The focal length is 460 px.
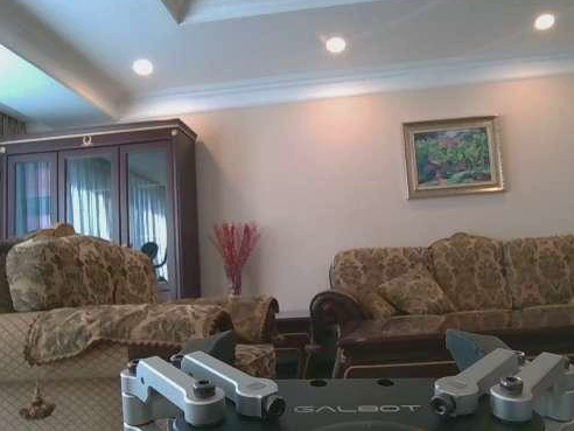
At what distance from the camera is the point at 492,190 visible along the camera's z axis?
143.05 inches

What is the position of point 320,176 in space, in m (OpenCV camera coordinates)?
(0.285, -0.322, 3.898)

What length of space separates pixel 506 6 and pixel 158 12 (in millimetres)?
2337

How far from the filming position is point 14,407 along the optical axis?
1611 millimetres

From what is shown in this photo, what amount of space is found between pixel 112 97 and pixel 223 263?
1764 millimetres

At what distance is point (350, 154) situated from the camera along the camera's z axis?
152.94 inches

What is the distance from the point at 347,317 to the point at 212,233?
161.5cm

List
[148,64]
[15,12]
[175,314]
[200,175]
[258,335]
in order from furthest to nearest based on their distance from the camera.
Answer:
[200,175], [148,64], [15,12], [258,335], [175,314]

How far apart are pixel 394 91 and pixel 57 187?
286.9cm

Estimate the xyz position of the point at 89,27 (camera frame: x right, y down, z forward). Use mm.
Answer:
(-1313, -1251, 3196)

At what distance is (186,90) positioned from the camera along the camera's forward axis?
13.707 ft

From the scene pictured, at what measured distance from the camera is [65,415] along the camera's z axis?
5.219 feet

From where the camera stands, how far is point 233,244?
3.745 m

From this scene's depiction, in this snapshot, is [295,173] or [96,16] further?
[295,173]

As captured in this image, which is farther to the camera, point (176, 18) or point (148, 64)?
point (148, 64)

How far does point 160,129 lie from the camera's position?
3689mm

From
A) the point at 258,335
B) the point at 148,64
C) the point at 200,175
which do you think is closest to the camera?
the point at 258,335

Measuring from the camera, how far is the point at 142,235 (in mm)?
3676

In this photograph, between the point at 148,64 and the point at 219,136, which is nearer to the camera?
the point at 148,64

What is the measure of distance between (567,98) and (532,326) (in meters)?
2.873

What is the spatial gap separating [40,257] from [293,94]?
2.803m

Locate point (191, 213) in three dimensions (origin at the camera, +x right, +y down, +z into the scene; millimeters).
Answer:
(-782, -16, 3882)

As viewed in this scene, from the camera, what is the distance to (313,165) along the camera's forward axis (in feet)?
12.866
